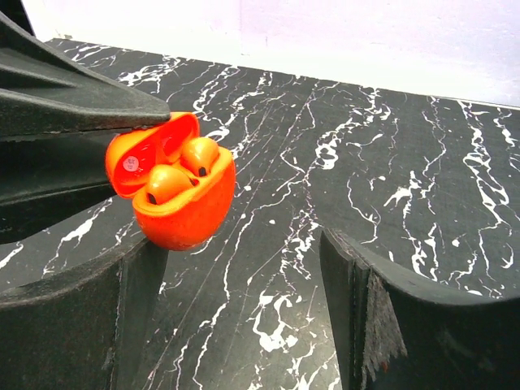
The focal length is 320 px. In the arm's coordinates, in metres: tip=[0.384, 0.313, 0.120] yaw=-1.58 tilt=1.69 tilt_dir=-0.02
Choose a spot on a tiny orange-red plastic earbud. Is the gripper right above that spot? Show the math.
Tiny orange-red plastic earbud: at (199, 154)
Spot straight below the gripper: (252, 328)
Error right in the image: about -0.015 m
Error up in the image: about 0.005 m
Image right, in the arm's axes = (cos(yaw), sin(yaw)) = (cos(-1.58), sin(-1.58)) = (-0.009, -1.000)
Image up, in the arm's axes = (-sin(yaw), cos(yaw)) = (1.000, -0.009)
Move = error right * image right + error up * image up = -0.015 * (-0.009, -1.000) + 0.005 * (1.000, -0.009) = (0.005, 0.015) m
New position = tip + move = (0.384, 0.313) + (0.005, 0.015) = (0.389, 0.328) m
Length of the move = sqrt(0.005^2 + 0.015^2) = 0.016 m
Lined up (within 0.02 m)? 0.016 < 0.02, so yes
